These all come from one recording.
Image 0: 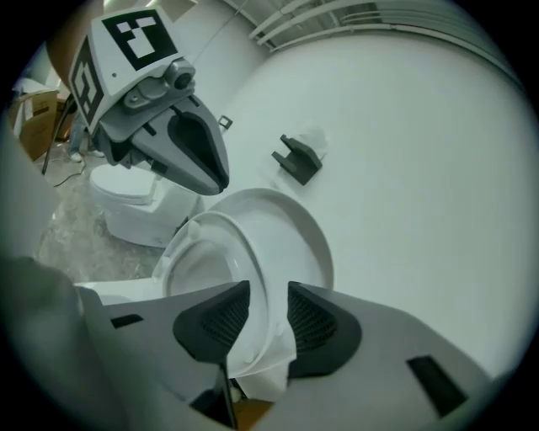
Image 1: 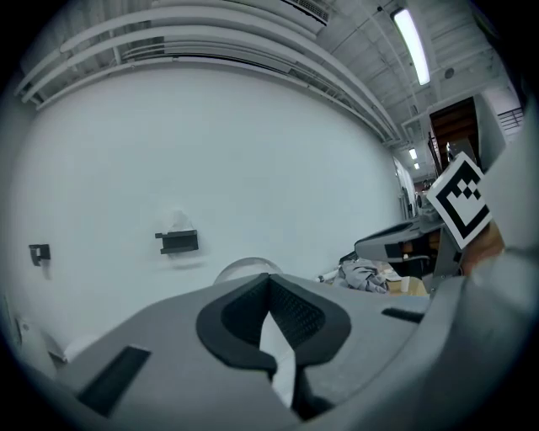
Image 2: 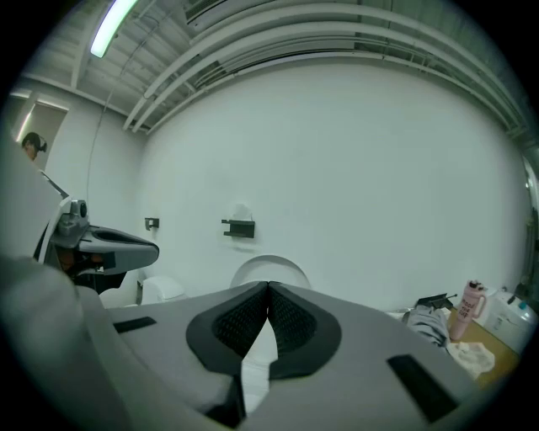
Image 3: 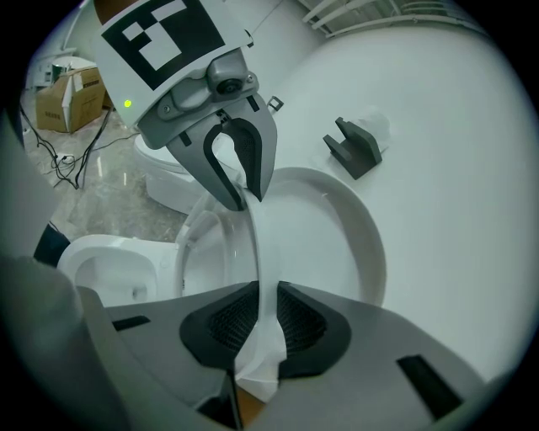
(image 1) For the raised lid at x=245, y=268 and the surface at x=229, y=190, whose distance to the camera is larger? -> the surface at x=229, y=190
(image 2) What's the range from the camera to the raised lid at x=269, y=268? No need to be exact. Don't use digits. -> forty-nine centimetres
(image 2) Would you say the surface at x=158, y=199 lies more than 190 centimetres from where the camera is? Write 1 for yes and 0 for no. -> 0
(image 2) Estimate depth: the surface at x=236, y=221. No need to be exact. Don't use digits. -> sixty-five centimetres
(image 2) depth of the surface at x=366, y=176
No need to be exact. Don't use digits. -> fifty-four centimetres
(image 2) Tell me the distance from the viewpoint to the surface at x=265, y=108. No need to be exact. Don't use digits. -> seventy-six centimetres
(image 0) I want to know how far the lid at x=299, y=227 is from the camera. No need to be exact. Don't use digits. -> twenty-two centimetres
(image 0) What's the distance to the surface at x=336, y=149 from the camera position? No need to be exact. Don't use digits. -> thirty-eight centimetres
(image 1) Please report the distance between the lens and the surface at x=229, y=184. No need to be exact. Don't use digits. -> sixty-six centimetres
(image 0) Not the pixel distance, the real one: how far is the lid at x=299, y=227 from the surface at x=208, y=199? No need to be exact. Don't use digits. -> eighty-five centimetres
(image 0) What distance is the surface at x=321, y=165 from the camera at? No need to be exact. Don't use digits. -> forty centimetres
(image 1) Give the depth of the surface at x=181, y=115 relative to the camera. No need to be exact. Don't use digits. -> fifty-eight centimetres
